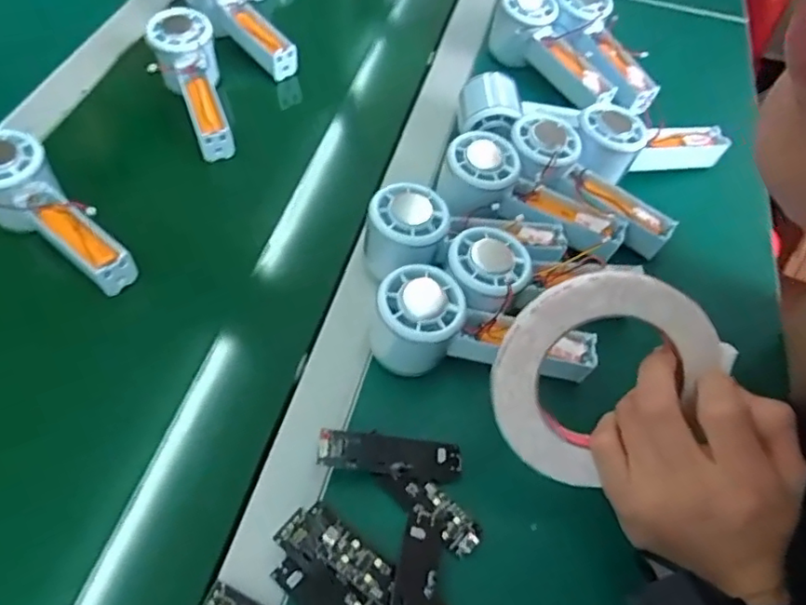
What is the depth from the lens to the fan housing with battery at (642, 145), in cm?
50.1
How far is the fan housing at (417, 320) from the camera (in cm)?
39.3
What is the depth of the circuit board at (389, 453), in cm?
36.3
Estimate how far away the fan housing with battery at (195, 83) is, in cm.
53.9
